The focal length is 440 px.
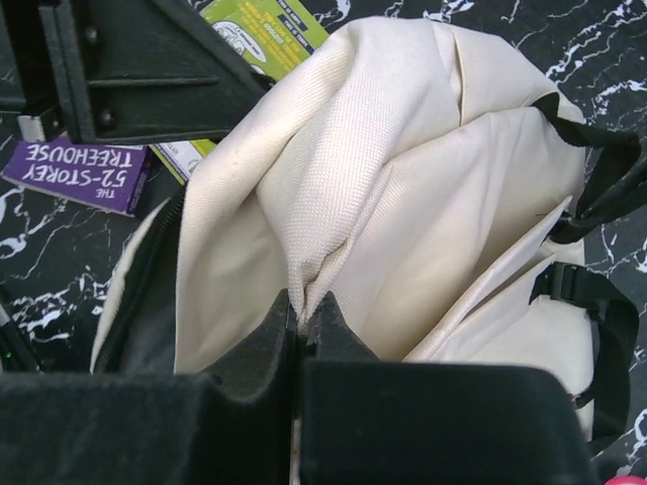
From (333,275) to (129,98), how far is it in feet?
0.38

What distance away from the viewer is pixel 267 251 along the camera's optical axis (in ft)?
0.57

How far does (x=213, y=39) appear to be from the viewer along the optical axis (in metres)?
0.17

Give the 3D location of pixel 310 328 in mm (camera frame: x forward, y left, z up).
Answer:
(105, 3, -21)

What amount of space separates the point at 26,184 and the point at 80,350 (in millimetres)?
175

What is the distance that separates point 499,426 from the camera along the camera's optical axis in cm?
3.1

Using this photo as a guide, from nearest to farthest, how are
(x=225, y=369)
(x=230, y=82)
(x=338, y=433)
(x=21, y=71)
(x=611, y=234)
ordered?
(x=338, y=433) < (x=225, y=369) < (x=21, y=71) < (x=230, y=82) < (x=611, y=234)

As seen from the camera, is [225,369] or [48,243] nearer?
[225,369]

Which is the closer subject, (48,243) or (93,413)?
(93,413)

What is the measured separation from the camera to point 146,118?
0.596 ft

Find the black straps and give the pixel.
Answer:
(608,167)

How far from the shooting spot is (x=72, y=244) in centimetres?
45.2

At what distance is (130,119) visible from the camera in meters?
0.18

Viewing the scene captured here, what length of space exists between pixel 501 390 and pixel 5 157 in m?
0.58

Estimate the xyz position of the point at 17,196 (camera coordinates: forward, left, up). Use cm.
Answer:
(46.8, 32.6, 4.9)

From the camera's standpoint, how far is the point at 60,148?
1.454 feet

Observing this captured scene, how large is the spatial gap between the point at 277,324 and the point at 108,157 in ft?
1.33

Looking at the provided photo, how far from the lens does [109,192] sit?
0.43 meters
